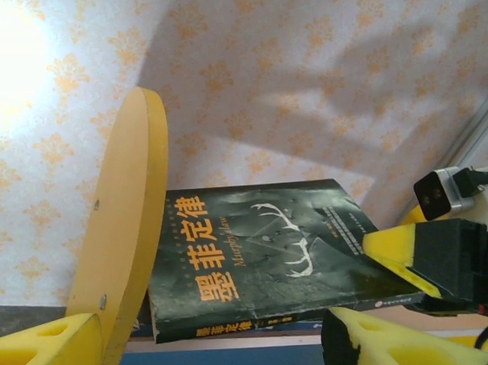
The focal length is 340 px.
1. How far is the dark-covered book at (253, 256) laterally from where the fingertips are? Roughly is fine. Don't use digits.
right: three centimetres
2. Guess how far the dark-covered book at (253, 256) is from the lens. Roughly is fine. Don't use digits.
twenty-seven centimetres
